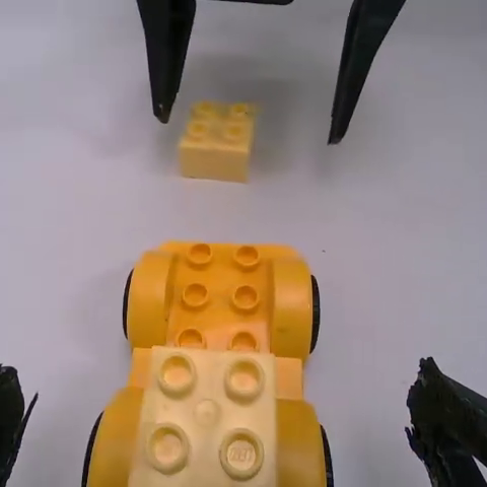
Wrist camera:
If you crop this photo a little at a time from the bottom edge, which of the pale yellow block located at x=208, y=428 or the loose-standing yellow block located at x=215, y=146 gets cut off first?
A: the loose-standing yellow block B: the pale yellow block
B: the pale yellow block
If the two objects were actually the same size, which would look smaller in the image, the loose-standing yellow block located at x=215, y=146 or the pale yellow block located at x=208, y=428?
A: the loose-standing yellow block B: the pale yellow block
A: the loose-standing yellow block
